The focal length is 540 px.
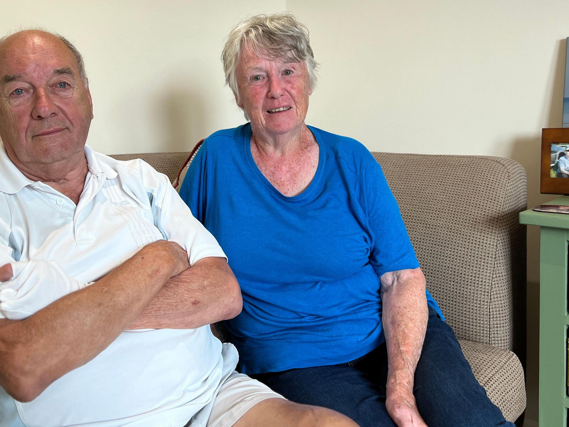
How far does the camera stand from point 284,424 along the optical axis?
1043 millimetres

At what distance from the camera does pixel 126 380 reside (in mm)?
1029

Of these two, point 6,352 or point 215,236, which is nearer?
point 6,352

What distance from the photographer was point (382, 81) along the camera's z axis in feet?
7.64

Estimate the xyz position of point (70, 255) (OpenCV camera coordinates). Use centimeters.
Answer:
(-44, 9, 108)

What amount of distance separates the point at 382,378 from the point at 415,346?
12 centimetres

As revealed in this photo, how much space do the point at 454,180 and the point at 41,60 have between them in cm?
129

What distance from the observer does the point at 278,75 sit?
1514mm

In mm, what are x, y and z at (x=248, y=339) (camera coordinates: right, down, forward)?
(-96, 338, 1442)

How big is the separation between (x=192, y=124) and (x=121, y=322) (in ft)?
4.44

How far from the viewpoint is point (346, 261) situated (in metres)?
1.43

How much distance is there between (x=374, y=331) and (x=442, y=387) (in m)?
0.25

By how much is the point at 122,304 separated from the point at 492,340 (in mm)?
1176

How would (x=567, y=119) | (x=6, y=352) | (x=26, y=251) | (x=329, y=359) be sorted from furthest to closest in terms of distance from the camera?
1. (x=567, y=119)
2. (x=329, y=359)
3. (x=26, y=251)
4. (x=6, y=352)

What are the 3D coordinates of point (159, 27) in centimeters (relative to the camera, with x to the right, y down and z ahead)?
(-48, -71, 202)

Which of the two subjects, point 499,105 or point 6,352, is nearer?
point 6,352

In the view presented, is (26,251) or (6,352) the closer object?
(6,352)

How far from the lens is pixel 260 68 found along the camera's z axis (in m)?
1.51

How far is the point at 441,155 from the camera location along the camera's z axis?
1944 millimetres

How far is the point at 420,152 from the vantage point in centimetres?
228

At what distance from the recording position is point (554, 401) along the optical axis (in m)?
1.61

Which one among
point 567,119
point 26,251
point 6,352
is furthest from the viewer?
point 567,119

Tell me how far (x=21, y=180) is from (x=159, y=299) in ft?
1.26
